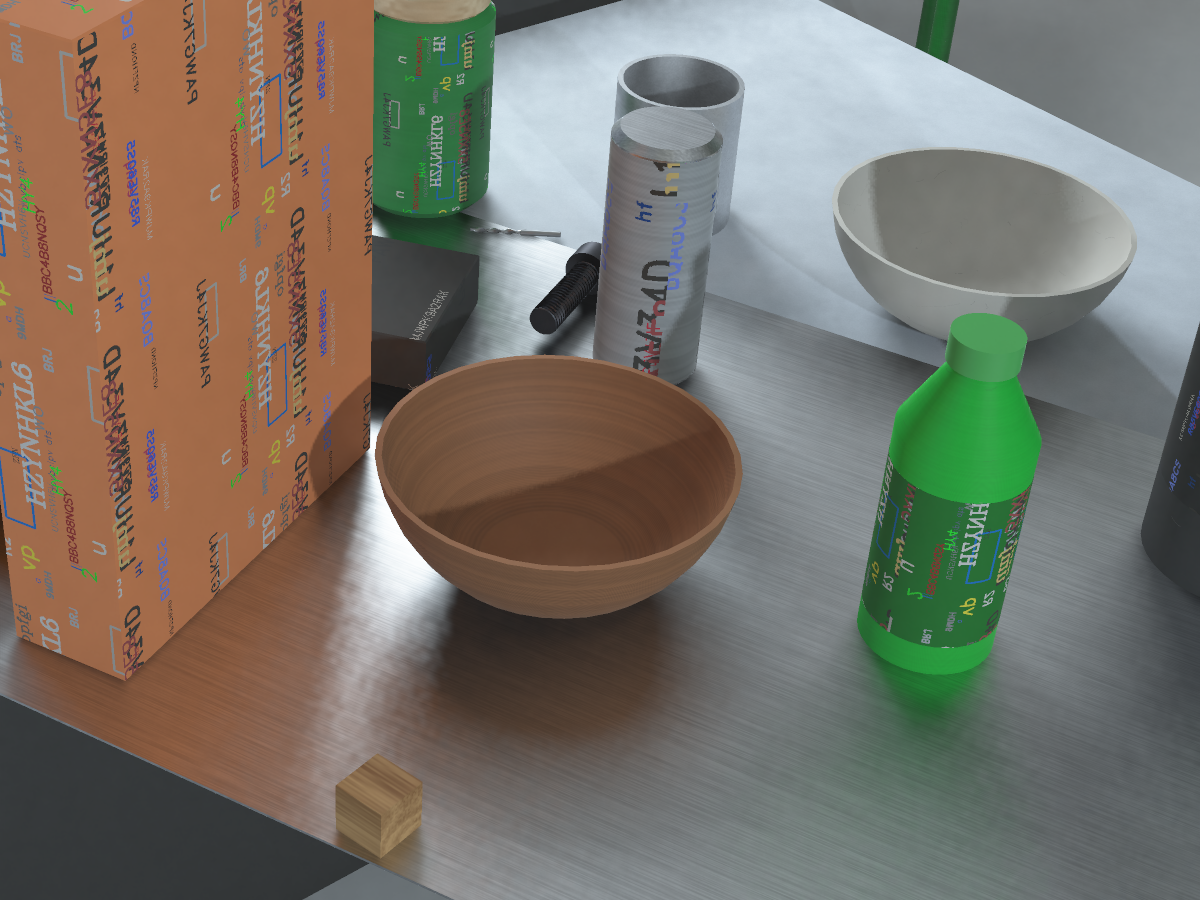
Next, the distance between the bolt seen at (x=569, y=289) and the bottle seen at (x=952, y=504).
Answer:
roughly 0.312m
Next, the distance between the spot at (x=657, y=282) and the spot at (x=441, y=366).
Answer:
roughly 0.123m
Next, the distance between the spot at (x=348, y=427) and the block seen at (x=378, y=805).
Answer:
roughly 0.238m
Next, the distance between the spot at (x=441, y=407) and the spot at (x=502, y=514).
Answer:
roughly 0.056m
Next, the distance between the spot at (x=1198, y=270) and the spot at (x=444, y=433).
Answer:
roughly 0.489m
Tell me which of the spot at (x=441, y=366) and the bottle seen at (x=952, y=504) is more distant from the lens.
Answer:
the spot at (x=441, y=366)
